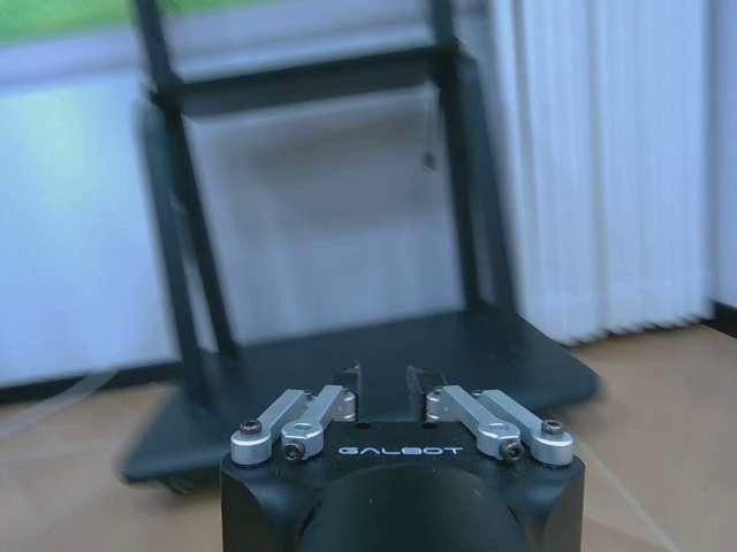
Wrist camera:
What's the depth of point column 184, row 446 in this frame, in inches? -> It's 25.2 inches away.
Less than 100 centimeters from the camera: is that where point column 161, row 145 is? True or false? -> true
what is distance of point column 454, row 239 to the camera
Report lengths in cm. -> I'd estimate 100.3 centimeters.
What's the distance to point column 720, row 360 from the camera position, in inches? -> About 31.2 inches from the camera.
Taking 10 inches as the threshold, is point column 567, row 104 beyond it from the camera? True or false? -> true
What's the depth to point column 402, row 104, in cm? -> I'd say 93.3 centimeters.
